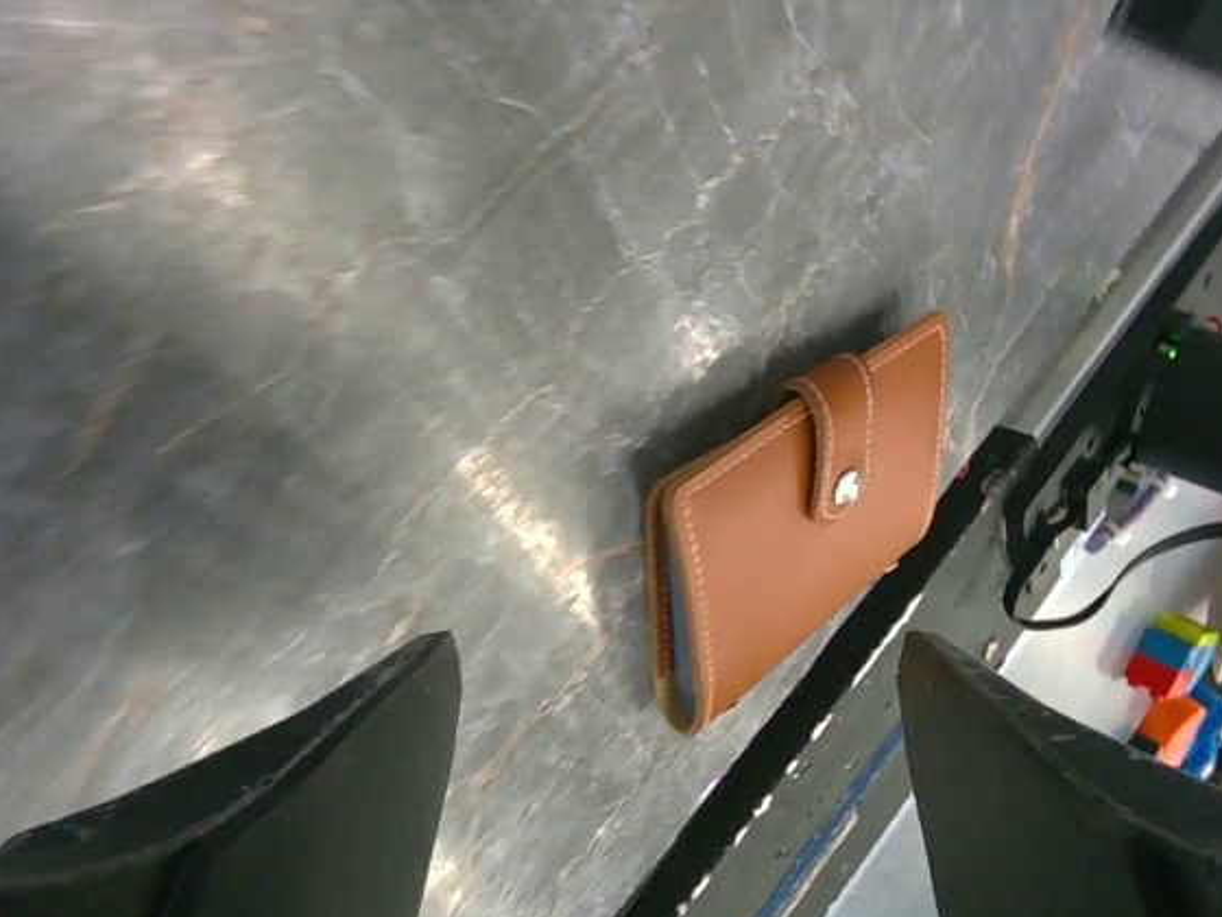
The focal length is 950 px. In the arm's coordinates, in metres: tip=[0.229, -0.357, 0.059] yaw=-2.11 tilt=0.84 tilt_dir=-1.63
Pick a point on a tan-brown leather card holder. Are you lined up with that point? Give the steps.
Tan-brown leather card holder: pixel (786, 518)
Where the gripper would land if lowered vertically: (494, 529)
Error right in the picture ≈ 0.072 m
Error up in the picture ≈ -0.021 m
Picture right, in the arm's axes = (cos(yaw), sin(yaw)) = (cos(-2.11), sin(-2.11)) = (-0.513, -0.858)
Picture up, in the arm's axes = (-sin(yaw), cos(yaw)) = (0.858, -0.513)
Move = error right · picture right + error up · picture up = 0.072 · (-0.513, -0.858) + (-0.021) · (0.858, -0.513) = (-0.055, -0.051) m
Target = tip + move = (0.229, -0.357) + (-0.055, -0.051) = (0.174, -0.408) m
Distance to move = √((-0.055)² + (-0.051)²) = 0.075 m
Lined up (within 0.02 m)? 0.075 ≥ 0.02, so no
